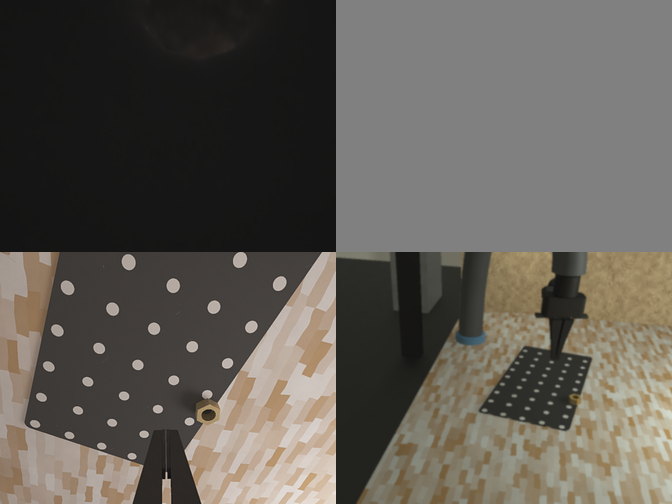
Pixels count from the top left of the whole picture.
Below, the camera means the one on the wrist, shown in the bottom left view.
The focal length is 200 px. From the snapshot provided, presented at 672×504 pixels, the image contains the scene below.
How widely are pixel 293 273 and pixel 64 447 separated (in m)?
0.33

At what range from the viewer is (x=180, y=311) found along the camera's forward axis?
0.20 m

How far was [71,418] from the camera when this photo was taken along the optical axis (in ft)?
0.82

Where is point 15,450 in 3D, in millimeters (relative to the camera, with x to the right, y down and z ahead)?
(-209, 98, 277)

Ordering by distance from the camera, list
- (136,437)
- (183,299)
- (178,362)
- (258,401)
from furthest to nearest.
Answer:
(136,437), (258,401), (178,362), (183,299)

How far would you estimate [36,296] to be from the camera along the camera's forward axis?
0.19m

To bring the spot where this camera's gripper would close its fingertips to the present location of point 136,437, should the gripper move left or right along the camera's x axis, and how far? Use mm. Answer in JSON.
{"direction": "left", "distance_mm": 40}

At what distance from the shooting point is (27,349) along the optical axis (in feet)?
0.70

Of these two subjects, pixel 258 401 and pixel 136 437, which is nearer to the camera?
pixel 258 401

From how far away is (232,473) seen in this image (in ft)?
0.98

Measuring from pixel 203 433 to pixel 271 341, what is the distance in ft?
0.45

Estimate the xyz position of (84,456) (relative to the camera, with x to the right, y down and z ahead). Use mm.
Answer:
(-116, 109, 283)

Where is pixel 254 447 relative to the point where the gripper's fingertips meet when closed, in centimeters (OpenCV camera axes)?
(12.0, 5.5, 13.2)

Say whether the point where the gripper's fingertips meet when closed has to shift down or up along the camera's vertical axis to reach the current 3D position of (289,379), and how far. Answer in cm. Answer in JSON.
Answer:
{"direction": "up", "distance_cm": 3.8}

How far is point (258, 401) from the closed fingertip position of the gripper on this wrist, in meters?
0.15

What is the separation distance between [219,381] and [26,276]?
21.4cm

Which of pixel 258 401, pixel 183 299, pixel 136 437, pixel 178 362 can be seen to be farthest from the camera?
pixel 136 437

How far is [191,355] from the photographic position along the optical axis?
0.21 meters

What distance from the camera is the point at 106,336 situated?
0.21m

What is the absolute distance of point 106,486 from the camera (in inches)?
12.20

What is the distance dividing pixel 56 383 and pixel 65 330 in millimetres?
64

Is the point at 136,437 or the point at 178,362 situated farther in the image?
the point at 136,437

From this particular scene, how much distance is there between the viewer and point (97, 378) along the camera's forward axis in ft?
0.74

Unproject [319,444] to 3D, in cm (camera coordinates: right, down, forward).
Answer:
(20.4, 9.0, 27.4)

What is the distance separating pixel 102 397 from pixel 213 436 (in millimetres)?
150

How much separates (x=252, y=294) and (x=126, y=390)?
0.532ft

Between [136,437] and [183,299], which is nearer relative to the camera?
[183,299]
